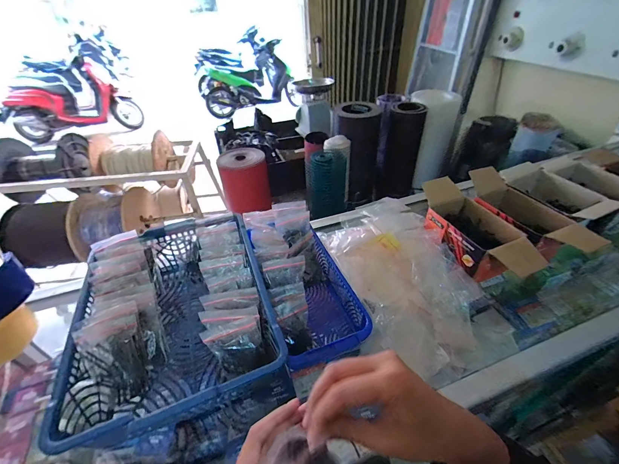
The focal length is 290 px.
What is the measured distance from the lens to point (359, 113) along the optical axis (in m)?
1.523

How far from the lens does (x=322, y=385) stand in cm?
21.7

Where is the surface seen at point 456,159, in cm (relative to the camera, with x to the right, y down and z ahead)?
(100.0, -49.1, 196.4)

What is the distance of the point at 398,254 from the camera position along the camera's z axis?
1.556 feet

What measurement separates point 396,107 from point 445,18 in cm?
103.1

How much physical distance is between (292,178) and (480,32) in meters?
1.538

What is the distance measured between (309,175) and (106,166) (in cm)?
96.8

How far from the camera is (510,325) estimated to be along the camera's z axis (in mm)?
555

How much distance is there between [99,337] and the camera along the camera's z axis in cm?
34.6

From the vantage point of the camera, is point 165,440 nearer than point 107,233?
Yes

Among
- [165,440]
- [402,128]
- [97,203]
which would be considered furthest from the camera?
[402,128]

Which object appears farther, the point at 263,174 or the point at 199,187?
the point at 199,187

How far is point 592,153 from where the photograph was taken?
716 mm

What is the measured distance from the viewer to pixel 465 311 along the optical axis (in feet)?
1.339

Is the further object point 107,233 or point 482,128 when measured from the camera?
point 482,128

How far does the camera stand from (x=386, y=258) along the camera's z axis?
47.0 cm

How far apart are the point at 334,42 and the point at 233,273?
8.043ft

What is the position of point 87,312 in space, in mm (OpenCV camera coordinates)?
(-282, 102, 367)

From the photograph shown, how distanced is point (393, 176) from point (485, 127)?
21.90 inches

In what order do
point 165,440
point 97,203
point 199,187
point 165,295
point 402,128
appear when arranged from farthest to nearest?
point 199,187 > point 402,128 > point 97,203 > point 165,295 > point 165,440

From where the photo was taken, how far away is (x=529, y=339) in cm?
55.0

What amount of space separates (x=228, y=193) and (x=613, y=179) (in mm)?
1268

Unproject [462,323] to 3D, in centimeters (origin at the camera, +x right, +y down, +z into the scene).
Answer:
(21.0, 12.6, 39.7)
